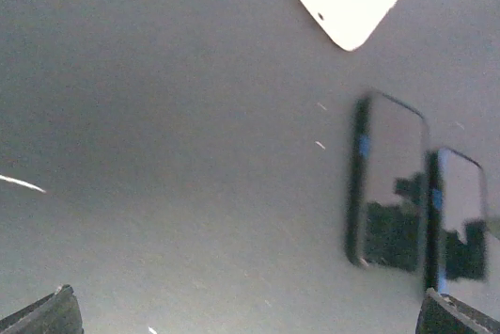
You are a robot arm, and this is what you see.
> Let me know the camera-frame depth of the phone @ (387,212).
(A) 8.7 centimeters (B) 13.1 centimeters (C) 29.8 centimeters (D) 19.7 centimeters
C
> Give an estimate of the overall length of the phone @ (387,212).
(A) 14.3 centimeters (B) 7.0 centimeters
A
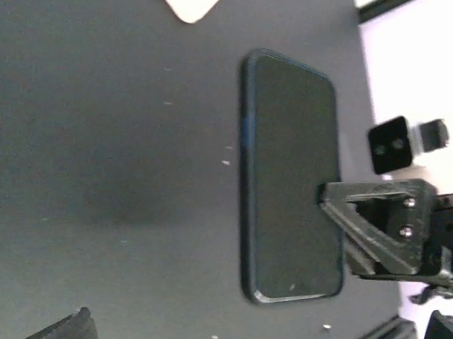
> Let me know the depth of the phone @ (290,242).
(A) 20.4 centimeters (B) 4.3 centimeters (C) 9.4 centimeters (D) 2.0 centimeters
A
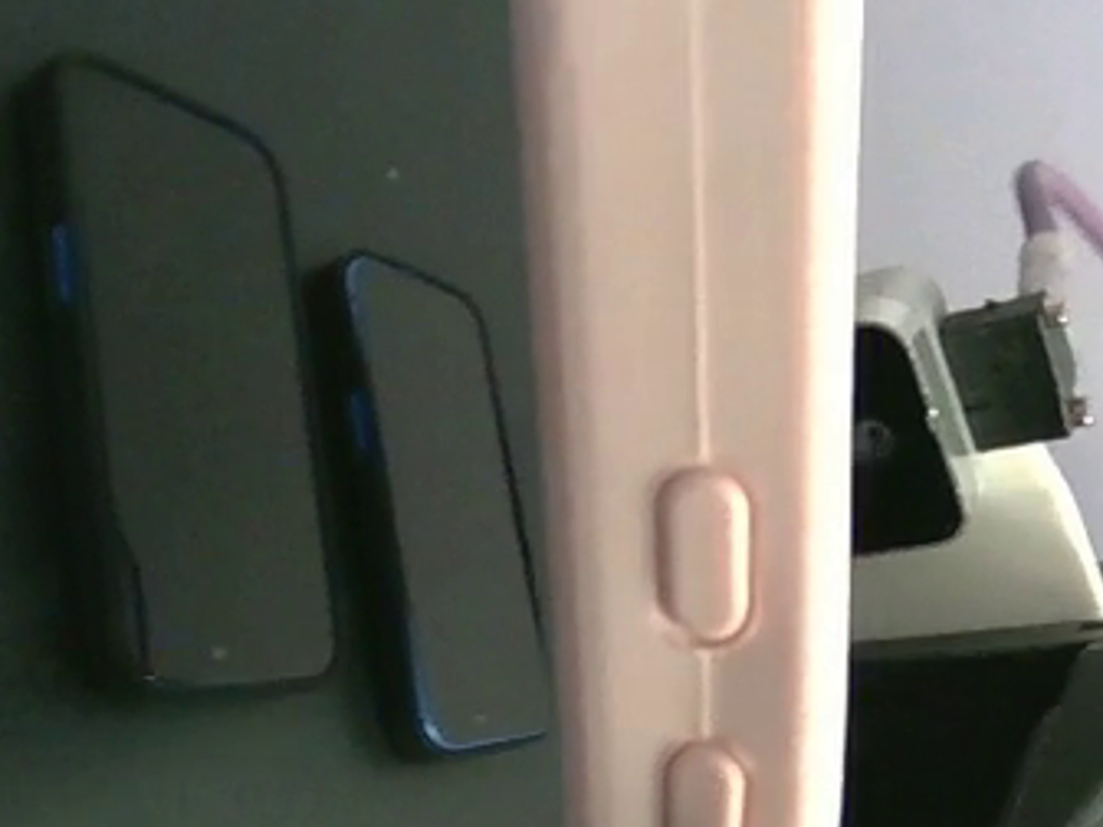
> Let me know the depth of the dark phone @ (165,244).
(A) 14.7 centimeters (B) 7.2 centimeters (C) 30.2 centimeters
C
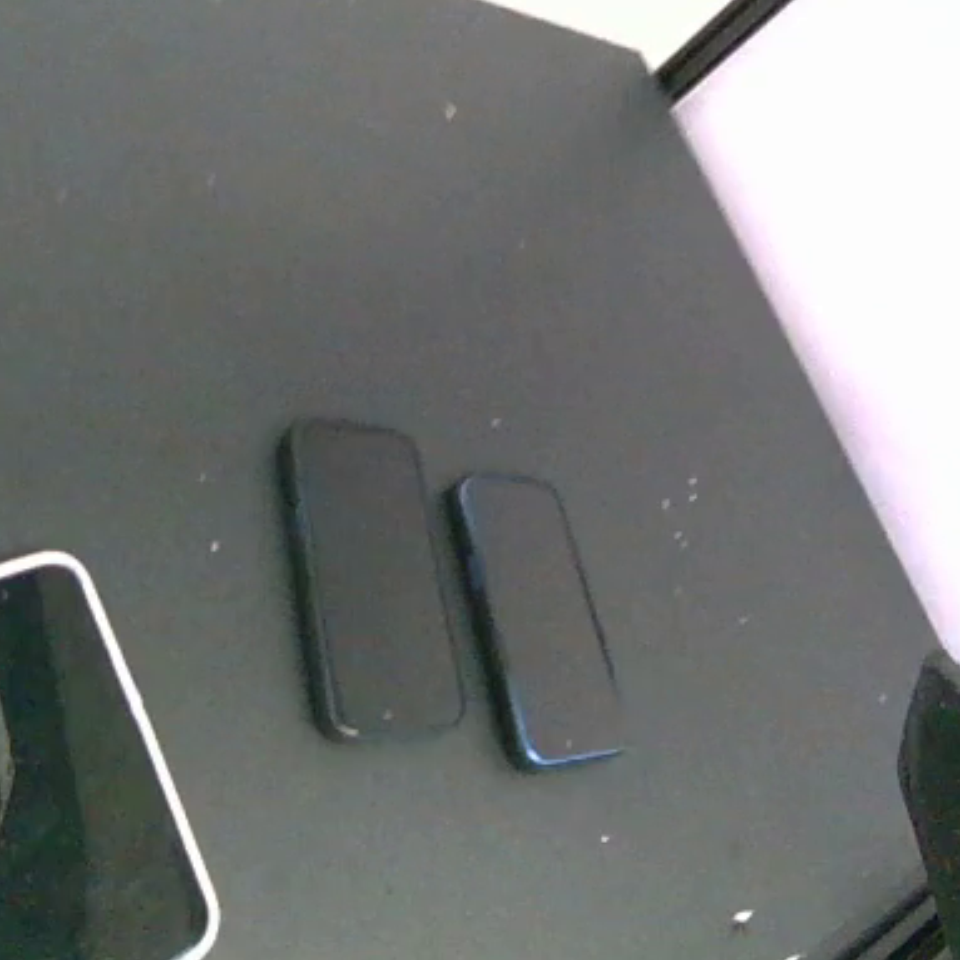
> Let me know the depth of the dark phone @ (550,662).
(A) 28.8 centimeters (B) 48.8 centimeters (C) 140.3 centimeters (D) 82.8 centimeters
B
